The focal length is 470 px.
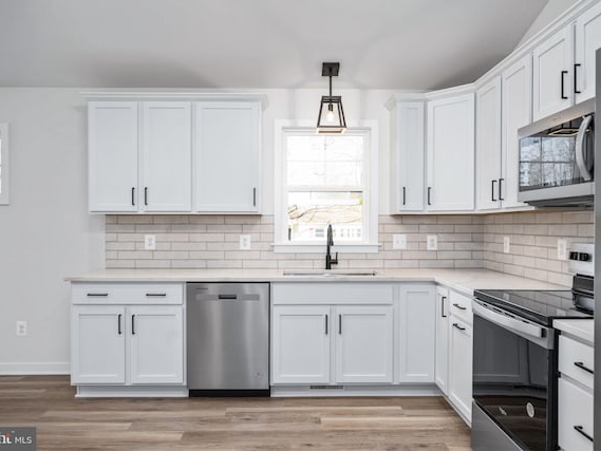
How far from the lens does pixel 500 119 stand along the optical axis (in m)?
3.02

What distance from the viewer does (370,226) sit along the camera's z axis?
13.2 ft

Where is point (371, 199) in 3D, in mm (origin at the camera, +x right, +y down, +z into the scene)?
(606, -226, 3997)

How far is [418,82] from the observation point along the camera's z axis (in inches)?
154

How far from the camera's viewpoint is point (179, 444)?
2.70 m

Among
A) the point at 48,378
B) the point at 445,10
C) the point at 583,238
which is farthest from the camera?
the point at 48,378

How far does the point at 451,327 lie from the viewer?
305cm

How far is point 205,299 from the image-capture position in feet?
11.0

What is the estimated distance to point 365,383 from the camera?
339 centimetres

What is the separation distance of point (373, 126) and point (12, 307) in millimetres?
3430

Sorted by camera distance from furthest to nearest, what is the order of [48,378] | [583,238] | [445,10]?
[48,378]
[445,10]
[583,238]

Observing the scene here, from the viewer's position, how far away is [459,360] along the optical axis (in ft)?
9.46

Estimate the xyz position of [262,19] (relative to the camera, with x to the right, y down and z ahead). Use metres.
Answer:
(-0.27, -1.44, 3.26)

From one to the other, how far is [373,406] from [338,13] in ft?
8.96

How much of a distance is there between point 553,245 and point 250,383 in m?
2.25

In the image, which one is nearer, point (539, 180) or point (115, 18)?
point (539, 180)

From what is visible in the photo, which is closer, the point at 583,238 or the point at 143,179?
the point at 583,238

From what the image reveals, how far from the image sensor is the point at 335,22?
327 cm

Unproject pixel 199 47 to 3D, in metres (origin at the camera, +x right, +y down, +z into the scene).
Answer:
(-0.75, -1.33, 3.47)

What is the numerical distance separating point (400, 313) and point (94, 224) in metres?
2.63

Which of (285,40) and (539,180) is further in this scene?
(285,40)

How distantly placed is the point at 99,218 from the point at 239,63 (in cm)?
174

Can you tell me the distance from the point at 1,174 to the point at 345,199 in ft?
9.61
